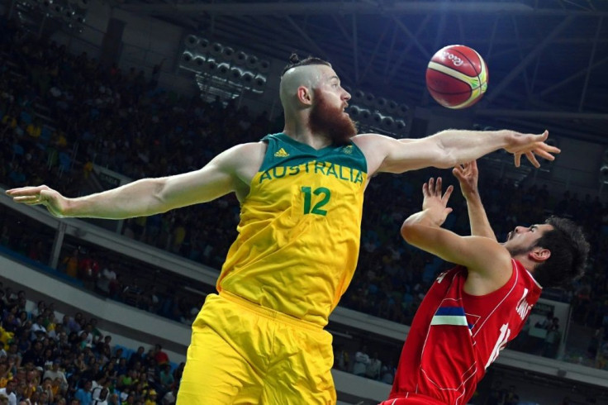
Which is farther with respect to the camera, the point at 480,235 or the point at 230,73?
the point at 230,73

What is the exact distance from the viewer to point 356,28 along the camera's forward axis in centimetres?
2572

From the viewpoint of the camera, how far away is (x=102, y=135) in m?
23.1

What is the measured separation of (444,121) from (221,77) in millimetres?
7366

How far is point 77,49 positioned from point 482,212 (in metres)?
22.8

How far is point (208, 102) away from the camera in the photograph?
27.4 meters

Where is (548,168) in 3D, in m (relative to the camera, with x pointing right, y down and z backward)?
(7.88, -1.11, -28.52)

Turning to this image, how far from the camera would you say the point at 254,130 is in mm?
26359

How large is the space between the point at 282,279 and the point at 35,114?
19384 millimetres

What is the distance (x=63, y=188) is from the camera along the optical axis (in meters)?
20.0

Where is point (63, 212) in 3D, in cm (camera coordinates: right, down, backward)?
(-118, 5, -433)

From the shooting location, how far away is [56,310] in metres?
20.5

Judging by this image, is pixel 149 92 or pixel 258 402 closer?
pixel 258 402

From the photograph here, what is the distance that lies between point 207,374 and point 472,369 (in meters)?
1.48

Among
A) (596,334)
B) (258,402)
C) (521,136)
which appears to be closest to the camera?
(258,402)

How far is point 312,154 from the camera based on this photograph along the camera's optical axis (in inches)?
174

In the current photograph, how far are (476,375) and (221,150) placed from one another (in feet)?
70.3

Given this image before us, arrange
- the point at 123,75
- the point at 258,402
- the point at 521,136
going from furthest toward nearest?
1. the point at 123,75
2. the point at 521,136
3. the point at 258,402

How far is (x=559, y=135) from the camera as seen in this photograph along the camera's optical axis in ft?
95.1

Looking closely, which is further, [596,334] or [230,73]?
[230,73]

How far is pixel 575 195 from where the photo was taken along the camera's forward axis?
26.8 metres

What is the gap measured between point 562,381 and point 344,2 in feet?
37.6

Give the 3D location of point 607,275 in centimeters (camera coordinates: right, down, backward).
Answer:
(836, 201, -2431)
